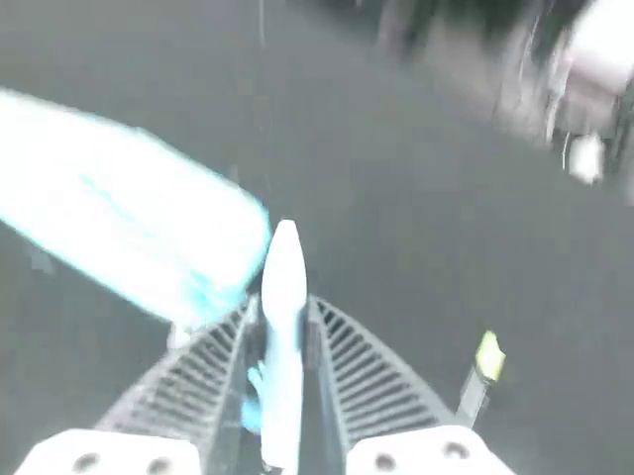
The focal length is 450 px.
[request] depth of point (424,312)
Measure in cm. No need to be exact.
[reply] 33 centimeters
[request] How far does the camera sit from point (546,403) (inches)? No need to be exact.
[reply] 13 inches
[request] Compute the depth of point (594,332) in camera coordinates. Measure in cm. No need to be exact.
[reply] 34 centimeters
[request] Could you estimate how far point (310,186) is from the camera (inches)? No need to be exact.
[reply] 13 inches
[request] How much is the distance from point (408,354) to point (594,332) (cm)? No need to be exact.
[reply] 15 centimeters
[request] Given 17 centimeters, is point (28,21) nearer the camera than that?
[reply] no
